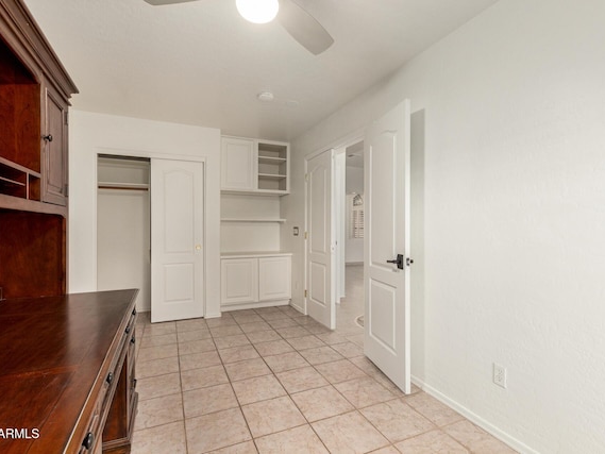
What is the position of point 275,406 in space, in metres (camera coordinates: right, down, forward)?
(-0.18, 1.22, 2.09)

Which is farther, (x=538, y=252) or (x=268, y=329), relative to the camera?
(x=268, y=329)

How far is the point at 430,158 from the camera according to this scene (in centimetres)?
221

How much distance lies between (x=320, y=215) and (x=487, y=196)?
7.01 feet

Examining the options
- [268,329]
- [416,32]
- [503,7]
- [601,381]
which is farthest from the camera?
[268,329]

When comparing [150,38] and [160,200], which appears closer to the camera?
[150,38]

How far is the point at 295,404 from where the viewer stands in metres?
2.12

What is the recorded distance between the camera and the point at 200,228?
159 inches

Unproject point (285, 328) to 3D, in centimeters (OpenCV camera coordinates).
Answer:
(-20, 121, 369)

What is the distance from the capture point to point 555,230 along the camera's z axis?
1515 mm

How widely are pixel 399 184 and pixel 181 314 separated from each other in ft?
10.4

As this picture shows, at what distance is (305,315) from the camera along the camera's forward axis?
13.8ft

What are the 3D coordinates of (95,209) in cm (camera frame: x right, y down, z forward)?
(-235, -19, 351)

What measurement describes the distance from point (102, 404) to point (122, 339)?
1.59ft

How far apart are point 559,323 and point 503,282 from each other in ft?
1.03

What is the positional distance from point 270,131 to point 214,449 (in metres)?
3.53

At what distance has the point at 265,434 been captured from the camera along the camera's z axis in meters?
1.81

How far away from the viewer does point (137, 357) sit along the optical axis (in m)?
2.86

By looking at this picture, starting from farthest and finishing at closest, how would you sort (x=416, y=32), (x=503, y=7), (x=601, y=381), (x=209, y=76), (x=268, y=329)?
(x=268, y=329), (x=209, y=76), (x=416, y=32), (x=503, y=7), (x=601, y=381)

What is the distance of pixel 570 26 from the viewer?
1457 mm

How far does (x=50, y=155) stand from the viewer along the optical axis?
1.82m

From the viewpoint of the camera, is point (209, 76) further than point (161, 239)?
No

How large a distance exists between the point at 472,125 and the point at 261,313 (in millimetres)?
3426
